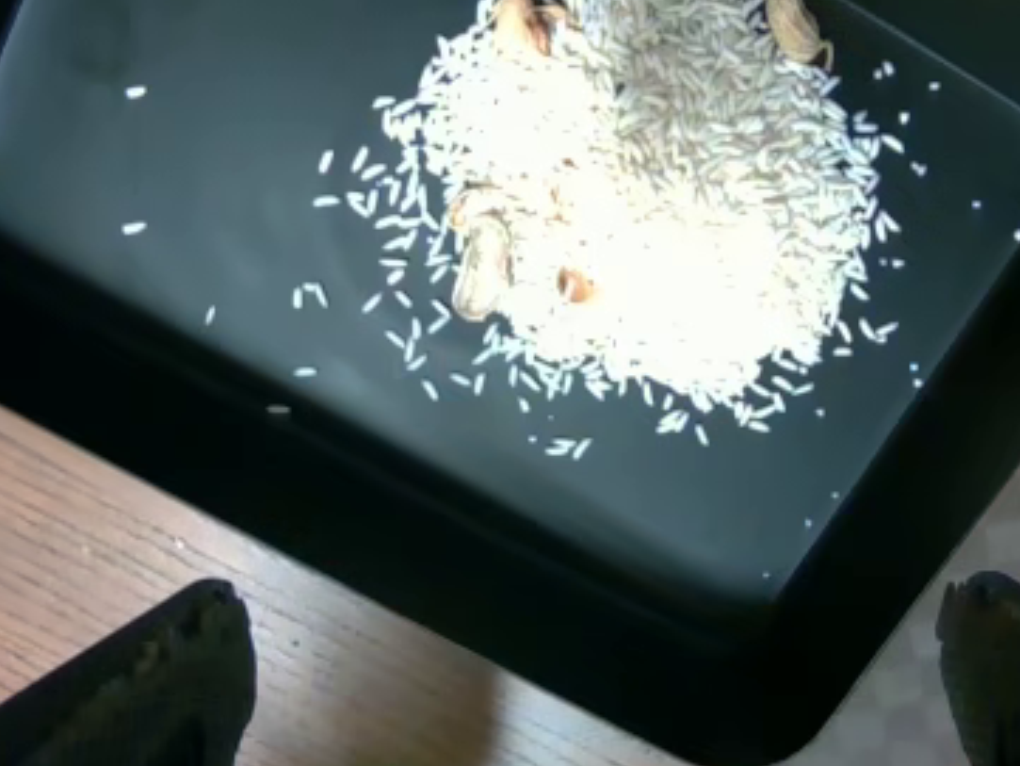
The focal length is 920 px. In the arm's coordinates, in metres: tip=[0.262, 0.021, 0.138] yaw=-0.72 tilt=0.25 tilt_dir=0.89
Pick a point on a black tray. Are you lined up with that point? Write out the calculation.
Black tray: pixel (685, 578)
Where the gripper would land: (591, 320)
Offset right in the picture: about 0.027 m
Offset up in the picture: about -0.073 m
Picture right, in the arm's axes = (cos(yaw), sin(yaw)) = (cos(-0.72), sin(-0.72)) = (0.752, -0.659)
Picture up, in the arm's axes = (-sin(yaw), cos(yaw)) = (0.659, 0.752)
Move = offset right * picture right + offset up * picture up = 0.027 * (0.752, -0.659) + (-0.073) * (0.659, 0.752) = (-0.028, -0.073) m
Goal = tip + move = (0.262, 0.021) + (-0.028, -0.073) = (0.234, -0.052) m
Length of the move = sqrt((-0.028)^2 + (-0.073)^2) = 0.078 m
Lined up (within 0.02 m)? 0.078 >= 0.02, so no
